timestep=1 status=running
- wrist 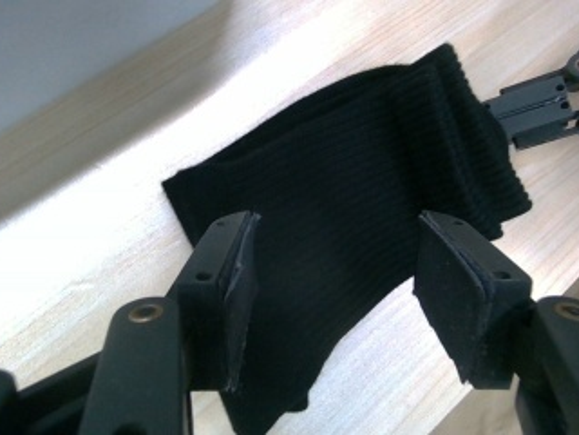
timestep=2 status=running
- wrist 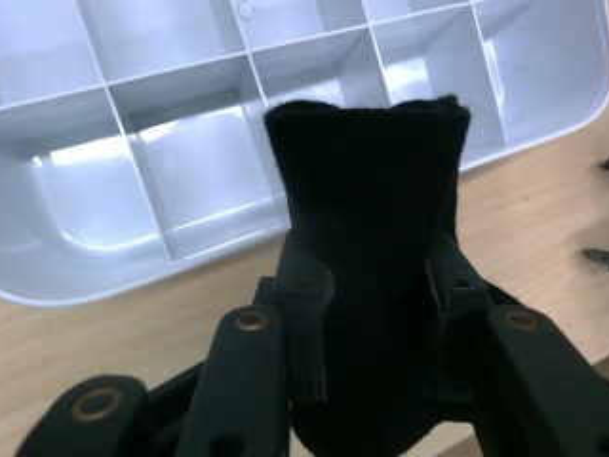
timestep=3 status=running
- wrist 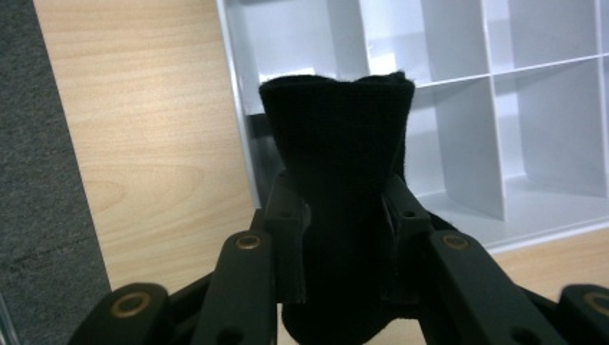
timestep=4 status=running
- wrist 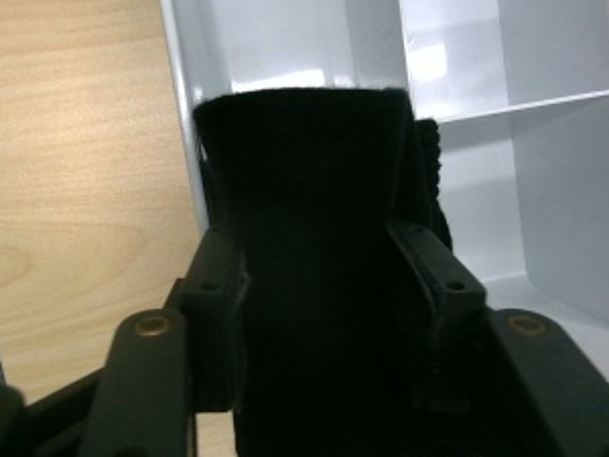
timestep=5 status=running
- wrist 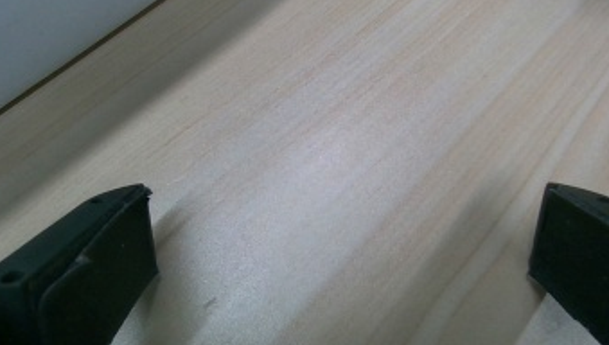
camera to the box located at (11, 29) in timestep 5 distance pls Measured from the camera, the box located at (11, 29) in timestep 5 is 94 mm away.
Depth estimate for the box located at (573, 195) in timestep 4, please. The box located at (573, 195) in timestep 4 lies at roughly 159 mm from the camera.
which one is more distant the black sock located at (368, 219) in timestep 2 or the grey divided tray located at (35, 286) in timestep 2 Measured from the camera, the farther of the black sock located at (368, 219) in timestep 2 and the grey divided tray located at (35, 286) in timestep 2 is the grey divided tray.
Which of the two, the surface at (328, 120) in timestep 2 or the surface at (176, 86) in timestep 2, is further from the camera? From the camera's viewpoint, the farther of the surface at (328, 120) in timestep 2 and the surface at (176, 86) in timestep 2 is the surface at (176, 86) in timestep 2.
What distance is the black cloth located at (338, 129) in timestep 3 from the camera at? In camera coordinates, the black cloth located at (338, 129) in timestep 3 has a depth of 79 mm.
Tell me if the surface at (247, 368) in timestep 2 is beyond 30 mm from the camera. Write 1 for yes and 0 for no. 1
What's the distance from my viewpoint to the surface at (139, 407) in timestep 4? The surface at (139, 407) in timestep 4 appears at a camera distance of 54 mm.
